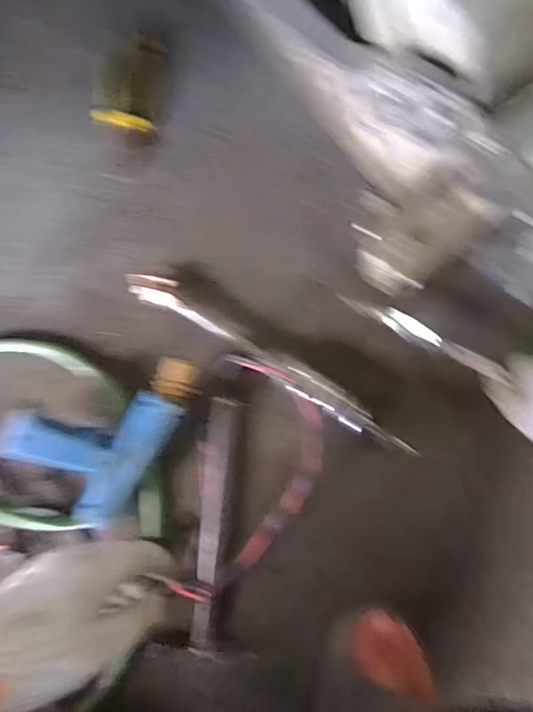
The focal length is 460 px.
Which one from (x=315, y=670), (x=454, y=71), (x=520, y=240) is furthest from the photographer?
(x=315, y=670)

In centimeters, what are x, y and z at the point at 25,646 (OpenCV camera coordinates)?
(-14.7, 17.6, 28.6)

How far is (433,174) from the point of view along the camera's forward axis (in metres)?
0.505

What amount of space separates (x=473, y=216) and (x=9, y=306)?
576 mm

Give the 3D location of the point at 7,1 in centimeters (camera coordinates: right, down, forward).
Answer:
(-33.6, -45.8, 55.9)

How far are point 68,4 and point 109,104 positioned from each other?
7.27 inches

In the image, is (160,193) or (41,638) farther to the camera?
(160,193)

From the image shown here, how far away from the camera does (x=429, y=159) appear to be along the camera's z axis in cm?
49.7

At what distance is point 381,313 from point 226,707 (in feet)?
1.607

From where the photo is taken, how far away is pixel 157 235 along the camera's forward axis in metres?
0.572

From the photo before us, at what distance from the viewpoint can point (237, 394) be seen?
1.821 feet

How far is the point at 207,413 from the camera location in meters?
0.551

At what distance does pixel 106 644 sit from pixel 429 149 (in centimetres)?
53.7

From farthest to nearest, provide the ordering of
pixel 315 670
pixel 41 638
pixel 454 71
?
1. pixel 315 670
2. pixel 454 71
3. pixel 41 638

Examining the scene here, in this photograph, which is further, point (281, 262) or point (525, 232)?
point (281, 262)

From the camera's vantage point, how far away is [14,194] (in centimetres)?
60.5

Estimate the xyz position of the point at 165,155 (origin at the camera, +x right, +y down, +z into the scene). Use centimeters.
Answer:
(-12.7, -25.2, 55.8)

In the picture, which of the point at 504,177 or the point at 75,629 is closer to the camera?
the point at 75,629

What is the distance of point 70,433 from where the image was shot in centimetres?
51.3

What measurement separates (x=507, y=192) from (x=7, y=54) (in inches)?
25.28

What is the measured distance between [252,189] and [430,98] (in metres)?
0.235

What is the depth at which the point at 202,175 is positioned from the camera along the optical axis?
0.579 m

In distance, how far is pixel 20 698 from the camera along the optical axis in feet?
0.926
